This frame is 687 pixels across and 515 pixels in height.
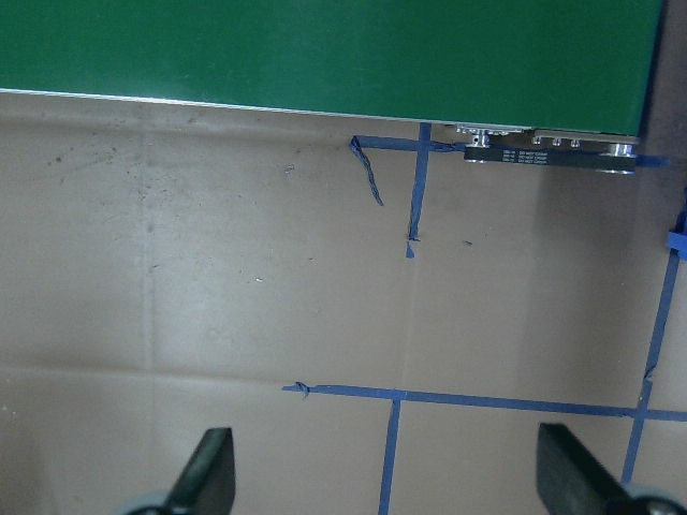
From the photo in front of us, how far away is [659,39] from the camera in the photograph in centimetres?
41.6

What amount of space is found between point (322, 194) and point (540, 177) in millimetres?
195

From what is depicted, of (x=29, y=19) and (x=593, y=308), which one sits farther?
(x=593, y=308)

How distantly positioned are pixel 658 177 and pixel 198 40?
1.316 ft

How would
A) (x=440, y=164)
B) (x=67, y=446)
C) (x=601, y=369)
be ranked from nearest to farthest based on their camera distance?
(x=440, y=164) < (x=601, y=369) < (x=67, y=446)

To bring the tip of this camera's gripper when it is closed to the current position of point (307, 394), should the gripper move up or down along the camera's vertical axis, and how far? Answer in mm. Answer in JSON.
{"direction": "down", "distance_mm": 78}

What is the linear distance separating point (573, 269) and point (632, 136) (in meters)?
0.14

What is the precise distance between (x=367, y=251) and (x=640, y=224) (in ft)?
0.81

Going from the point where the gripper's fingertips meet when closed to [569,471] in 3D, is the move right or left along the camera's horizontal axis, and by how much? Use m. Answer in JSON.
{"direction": "right", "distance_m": 0.044}

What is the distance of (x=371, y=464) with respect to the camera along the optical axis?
507mm

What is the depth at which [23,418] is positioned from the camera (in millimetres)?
510

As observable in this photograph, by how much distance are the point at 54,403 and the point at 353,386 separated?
30.5cm

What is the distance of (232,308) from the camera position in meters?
0.48

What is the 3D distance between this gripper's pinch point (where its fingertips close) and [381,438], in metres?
0.36

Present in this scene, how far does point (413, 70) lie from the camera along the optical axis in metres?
0.36

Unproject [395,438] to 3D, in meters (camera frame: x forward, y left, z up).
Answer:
(0.500, -0.050, -0.181)

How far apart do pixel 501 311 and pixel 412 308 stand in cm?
8.4

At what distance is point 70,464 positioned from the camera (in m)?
0.52

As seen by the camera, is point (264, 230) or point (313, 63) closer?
point (313, 63)

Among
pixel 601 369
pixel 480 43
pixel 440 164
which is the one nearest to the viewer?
pixel 480 43

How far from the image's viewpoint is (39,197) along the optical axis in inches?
18.17

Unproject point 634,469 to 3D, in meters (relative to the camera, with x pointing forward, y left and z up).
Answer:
(0.499, -0.291, -0.213)

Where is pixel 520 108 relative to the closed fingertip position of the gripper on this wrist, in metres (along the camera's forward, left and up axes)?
(0.202, -0.115, 0.166)

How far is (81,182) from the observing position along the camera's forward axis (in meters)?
0.46

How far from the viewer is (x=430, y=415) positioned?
0.49 metres

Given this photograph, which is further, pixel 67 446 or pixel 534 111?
pixel 67 446

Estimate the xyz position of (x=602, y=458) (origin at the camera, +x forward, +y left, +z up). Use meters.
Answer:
(0.498, -0.257, -0.202)
